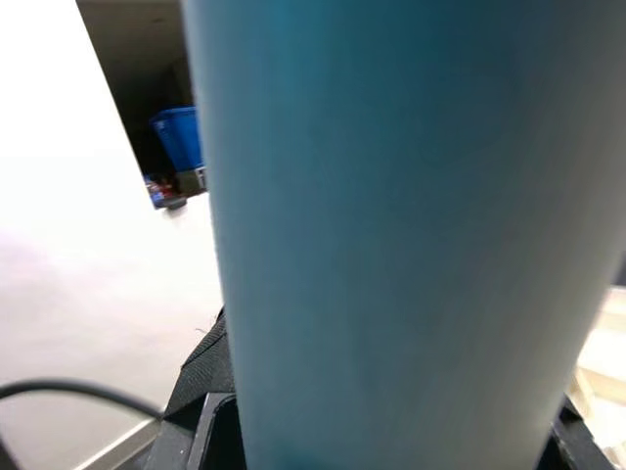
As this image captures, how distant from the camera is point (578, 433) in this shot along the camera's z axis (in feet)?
0.216

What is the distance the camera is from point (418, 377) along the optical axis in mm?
55

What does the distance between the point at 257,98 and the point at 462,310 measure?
0.120 ft

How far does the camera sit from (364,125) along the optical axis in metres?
0.045

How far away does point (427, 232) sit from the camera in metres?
0.048

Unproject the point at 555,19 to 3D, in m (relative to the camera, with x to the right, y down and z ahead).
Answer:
(0.026, -0.023, 0.043)

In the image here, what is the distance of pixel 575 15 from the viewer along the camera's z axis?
4.4 centimetres

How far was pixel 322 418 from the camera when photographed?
0.198 ft

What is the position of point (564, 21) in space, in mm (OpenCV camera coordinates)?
(27, -23, 43)

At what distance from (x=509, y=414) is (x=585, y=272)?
0.080 ft

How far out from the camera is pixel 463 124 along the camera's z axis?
0.044 metres

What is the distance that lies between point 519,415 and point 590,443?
0.016 meters

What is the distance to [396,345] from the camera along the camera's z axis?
0.175 ft

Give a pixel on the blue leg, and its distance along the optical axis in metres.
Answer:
(391, 236), 0.048 metres

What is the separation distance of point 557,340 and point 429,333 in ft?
0.061
